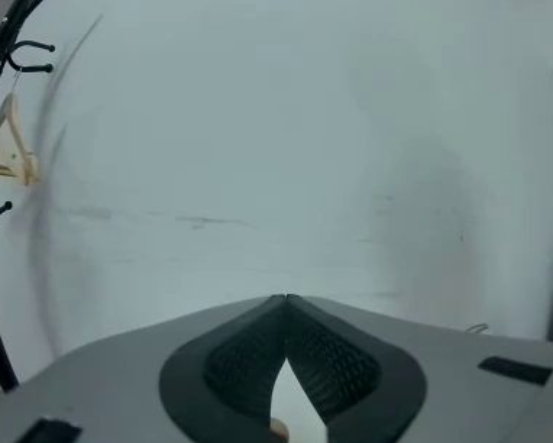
<question>Compute the depth of point (90, 146) in camera coordinates. Report lengths in centimetres. Answer in JSON.</question>
<answer>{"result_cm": 41.9}</answer>
<question>Could you estimate how far point (469, 168) is from the camera? Report lengths in centimetres. Answer in JSON.</question>
<answer>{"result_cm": 41.6}</answer>
<question>I'm checking: point (264, 159) further than 23 cm from the camera? Answer in JSON.</question>
<answer>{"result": true}</answer>
<question>How much distance separates the camera from point (304, 71)? Report lengths in centimetres. Answer in JSON.</question>
<answer>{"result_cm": 39.9}</answer>
<question>Find the distance between point (459, 19) and the camera. Report lengths in centimetres. Answer in JSON.</question>
<answer>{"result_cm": 37.4}</answer>
